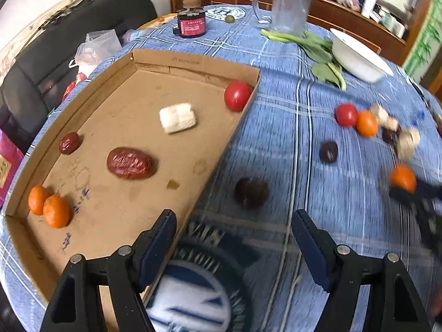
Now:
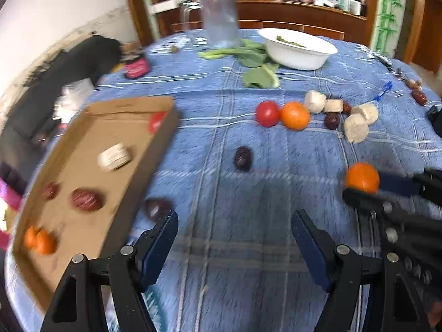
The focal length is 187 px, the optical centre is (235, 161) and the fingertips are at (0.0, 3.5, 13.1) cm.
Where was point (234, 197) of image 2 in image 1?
[323, 189]
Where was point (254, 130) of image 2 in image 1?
[334, 126]
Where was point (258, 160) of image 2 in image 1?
[340, 157]
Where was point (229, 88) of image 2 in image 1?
[306, 77]
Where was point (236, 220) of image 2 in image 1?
[327, 211]
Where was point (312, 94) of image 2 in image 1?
[379, 108]
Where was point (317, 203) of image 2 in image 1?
[381, 205]
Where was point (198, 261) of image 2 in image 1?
[294, 251]
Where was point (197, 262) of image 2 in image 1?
[293, 251]
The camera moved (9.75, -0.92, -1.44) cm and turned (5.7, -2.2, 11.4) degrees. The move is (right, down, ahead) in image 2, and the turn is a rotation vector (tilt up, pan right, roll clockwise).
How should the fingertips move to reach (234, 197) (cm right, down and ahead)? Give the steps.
In image 1: (323, 189)
Lens distortion: too large to triangulate
Estimated depth ≈ 17.0 cm
Right of the camera = (x − centre x) × depth / focal length = (234 − 235) × 17.0 / 187 = -0.1 cm
Down from the camera = (y − centre y) × depth / focal length = (197 − 161) × 17.0 / 187 = 3.3 cm
From the fingertips = (right, down, depth) − fingertips = (-0.1, 3.3, 17.0) − (0.0, 3.5, 13.1) = (-0.1, -0.2, 3.9) cm
Would the fingertips close on that exact spot? no
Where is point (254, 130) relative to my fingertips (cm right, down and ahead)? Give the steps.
In image 1: (334, 126)
Lens distortion: too large to triangulate
Estimated depth ≈ 21.8 cm
Right of the camera = (x − centre x) × depth / focal length = (254 − 235) × 21.8 / 187 = 2.2 cm
Down from the camera = (y − centre y) × depth / focal length = (130 − 161) × 21.8 / 187 = -3.6 cm
From the fingertips = (right, down, depth) − fingertips = (2.2, -3.6, 21.8) − (0.0, 3.5, 13.1) = (2.2, -7.1, 8.7) cm
Would the fingertips close on that exact spot? no
